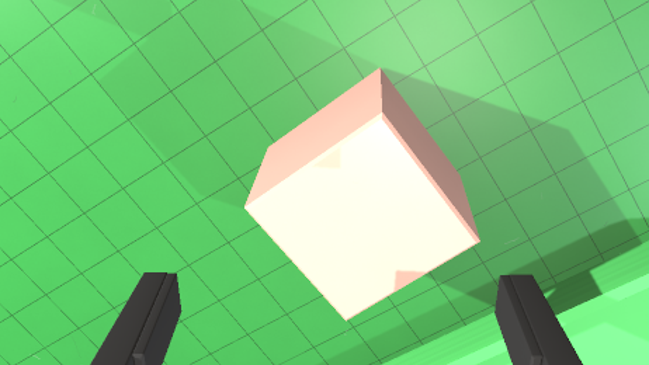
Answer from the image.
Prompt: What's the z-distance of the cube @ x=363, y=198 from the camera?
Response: Maybe 7.7 inches.

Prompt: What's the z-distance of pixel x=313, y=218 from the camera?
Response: Maybe 7.9 inches.

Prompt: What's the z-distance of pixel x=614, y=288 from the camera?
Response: Maybe 9.7 inches.

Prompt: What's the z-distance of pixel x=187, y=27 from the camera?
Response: Maybe 9.1 inches.

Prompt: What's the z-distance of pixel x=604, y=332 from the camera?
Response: Maybe 10.7 inches.

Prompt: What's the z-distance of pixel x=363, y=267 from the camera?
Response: Maybe 8.2 inches.

